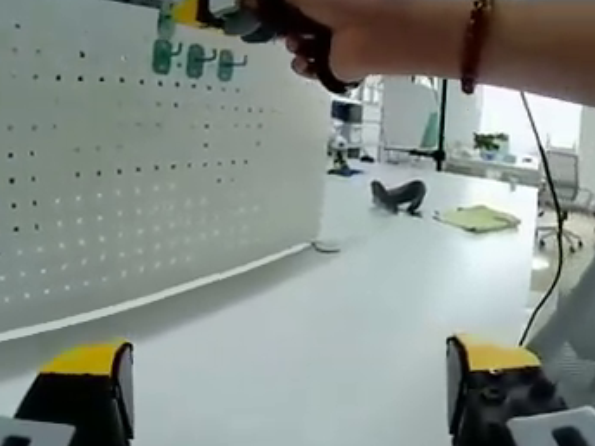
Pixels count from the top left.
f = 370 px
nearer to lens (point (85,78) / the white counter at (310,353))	Point (85,78)
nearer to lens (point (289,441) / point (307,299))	Point (289,441)
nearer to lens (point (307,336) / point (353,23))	Point (353,23)
